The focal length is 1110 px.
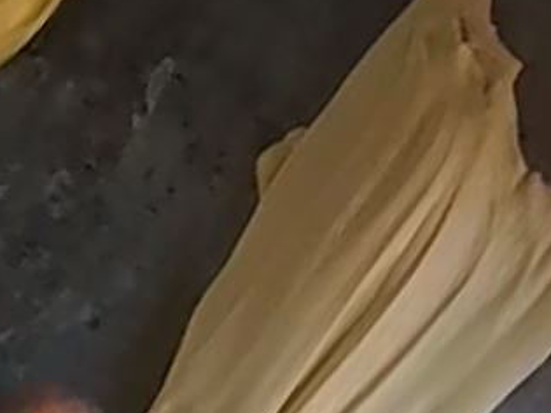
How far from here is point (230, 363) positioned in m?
0.458

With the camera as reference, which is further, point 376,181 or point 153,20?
point 153,20

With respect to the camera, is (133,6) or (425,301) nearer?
(425,301)

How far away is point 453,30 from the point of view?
49.6 cm

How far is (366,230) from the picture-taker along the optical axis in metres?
0.462

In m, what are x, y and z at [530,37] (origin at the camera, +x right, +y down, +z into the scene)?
(0.119, -0.079, 0.509)

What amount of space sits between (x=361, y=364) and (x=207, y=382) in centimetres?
6.3

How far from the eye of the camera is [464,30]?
0.495m

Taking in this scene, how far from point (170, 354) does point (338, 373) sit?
0.246ft

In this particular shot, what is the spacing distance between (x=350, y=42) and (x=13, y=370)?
0.210 metres

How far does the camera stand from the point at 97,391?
47.7 centimetres

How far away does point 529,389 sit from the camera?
478mm

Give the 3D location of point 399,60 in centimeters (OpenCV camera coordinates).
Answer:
(5.6, -6.6, 49.3)

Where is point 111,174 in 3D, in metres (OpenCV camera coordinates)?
(-0.072, -0.015, 0.494)

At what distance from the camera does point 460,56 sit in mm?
489

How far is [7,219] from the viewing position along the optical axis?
48.8 cm

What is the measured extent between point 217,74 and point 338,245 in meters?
0.106

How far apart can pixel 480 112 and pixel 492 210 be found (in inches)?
1.69

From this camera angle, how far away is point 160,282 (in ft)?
1.596

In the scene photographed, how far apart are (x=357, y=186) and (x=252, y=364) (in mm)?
86
